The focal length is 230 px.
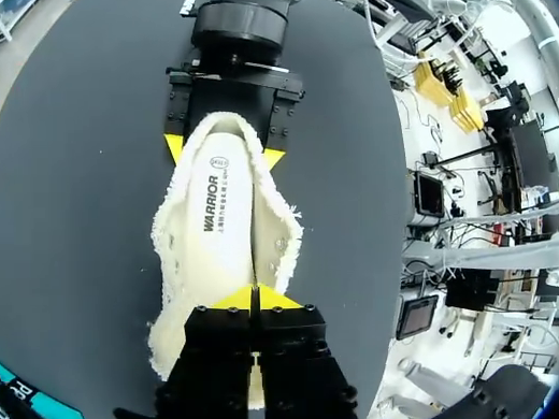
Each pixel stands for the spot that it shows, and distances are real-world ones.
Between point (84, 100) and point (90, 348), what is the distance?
0.308 m

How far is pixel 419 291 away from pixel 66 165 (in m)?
1.288

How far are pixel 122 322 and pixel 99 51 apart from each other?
369 millimetres

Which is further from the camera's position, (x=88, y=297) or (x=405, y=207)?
(x=405, y=207)

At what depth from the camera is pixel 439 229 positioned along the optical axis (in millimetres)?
1013

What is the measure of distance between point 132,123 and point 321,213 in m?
0.242

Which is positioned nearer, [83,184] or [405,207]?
[83,184]

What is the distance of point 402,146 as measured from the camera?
32.3cm

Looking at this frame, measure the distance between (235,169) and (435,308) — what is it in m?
1.229

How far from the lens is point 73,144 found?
6.92 inches

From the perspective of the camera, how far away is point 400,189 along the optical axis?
0.308 meters

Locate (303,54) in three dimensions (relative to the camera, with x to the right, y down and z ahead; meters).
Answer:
(0.042, -0.234, 0.285)

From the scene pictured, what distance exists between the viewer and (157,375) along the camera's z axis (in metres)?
0.177

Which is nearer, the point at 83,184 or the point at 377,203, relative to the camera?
the point at 83,184

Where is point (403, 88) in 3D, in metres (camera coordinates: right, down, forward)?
(1.054, -0.978, 1.481)

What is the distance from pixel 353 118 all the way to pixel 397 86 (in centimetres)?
168.8

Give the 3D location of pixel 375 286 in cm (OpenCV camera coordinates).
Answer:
(13.2, 10.3, 27.6)

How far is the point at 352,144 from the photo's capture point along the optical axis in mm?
287

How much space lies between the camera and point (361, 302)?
0.267 m

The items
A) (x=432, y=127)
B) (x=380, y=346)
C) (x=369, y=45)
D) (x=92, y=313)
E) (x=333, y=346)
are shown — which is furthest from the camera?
(x=432, y=127)

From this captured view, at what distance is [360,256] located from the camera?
0.272 m

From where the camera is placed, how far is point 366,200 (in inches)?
11.16

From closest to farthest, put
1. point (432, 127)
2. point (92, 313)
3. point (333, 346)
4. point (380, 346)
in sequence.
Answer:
1. point (92, 313)
2. point (333, 346)
3. point (380, 346)
4. point (432, 127)
